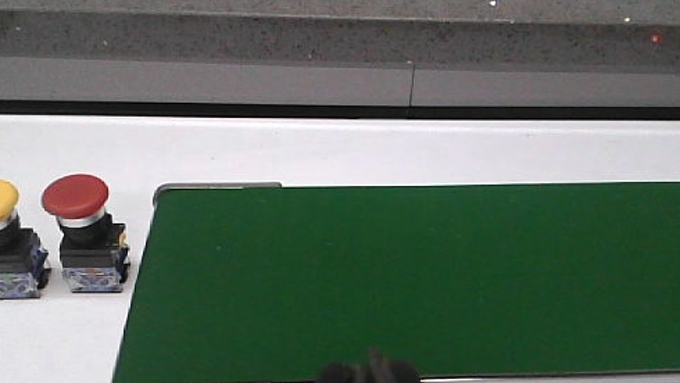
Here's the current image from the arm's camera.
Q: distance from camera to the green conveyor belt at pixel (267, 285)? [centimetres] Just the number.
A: 37.3
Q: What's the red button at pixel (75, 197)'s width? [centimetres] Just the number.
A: 3.8
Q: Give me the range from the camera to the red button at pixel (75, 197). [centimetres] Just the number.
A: 41.4
